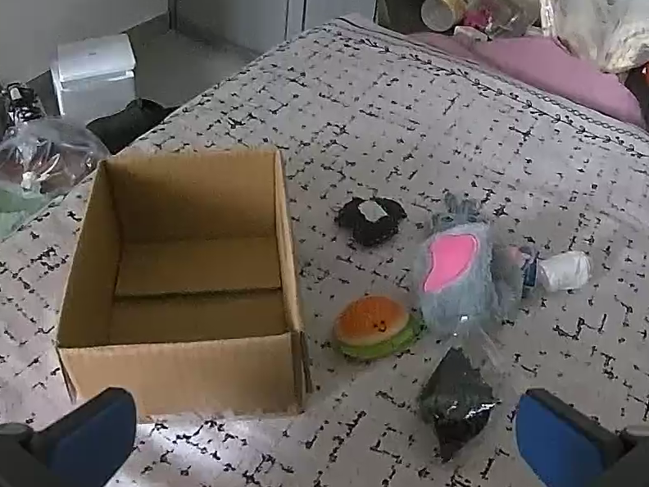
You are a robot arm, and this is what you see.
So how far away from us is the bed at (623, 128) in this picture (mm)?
713 mm
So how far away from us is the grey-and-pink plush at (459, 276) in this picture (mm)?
433 mm
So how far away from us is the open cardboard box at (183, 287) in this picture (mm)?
497 mm
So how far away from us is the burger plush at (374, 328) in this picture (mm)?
448 mm
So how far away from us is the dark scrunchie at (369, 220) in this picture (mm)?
553 mm
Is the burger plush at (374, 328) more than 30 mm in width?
Yes
